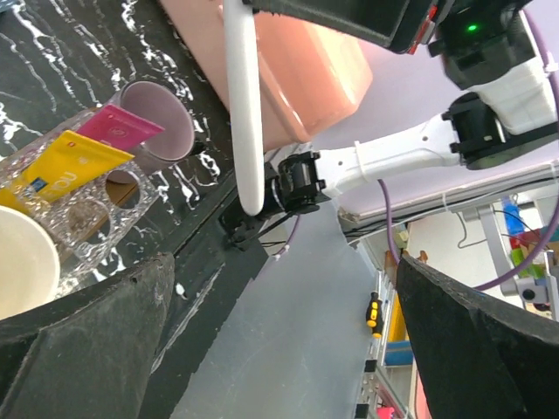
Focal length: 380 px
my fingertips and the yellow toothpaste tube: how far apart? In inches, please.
7.1 inches
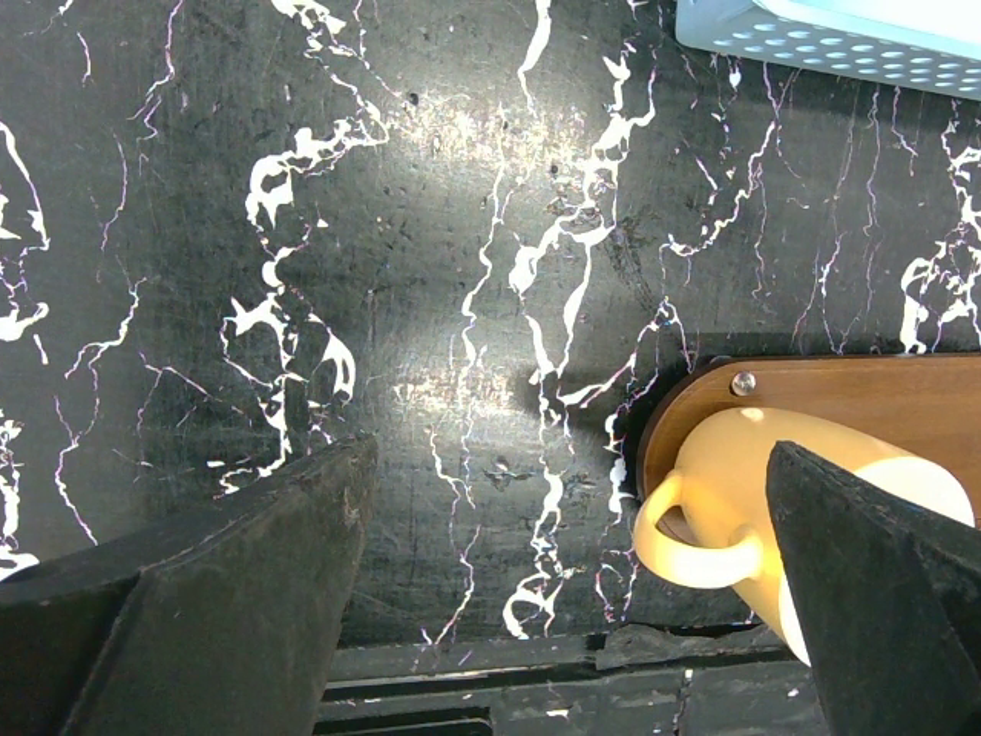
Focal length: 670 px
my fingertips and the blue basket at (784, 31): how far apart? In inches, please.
7.5 inches
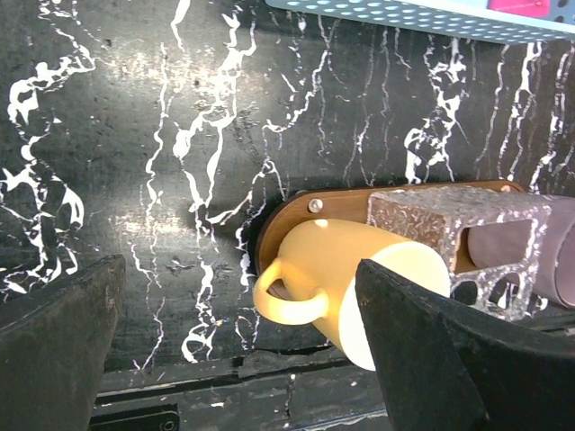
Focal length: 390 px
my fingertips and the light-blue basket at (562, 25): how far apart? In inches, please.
12.4 inches
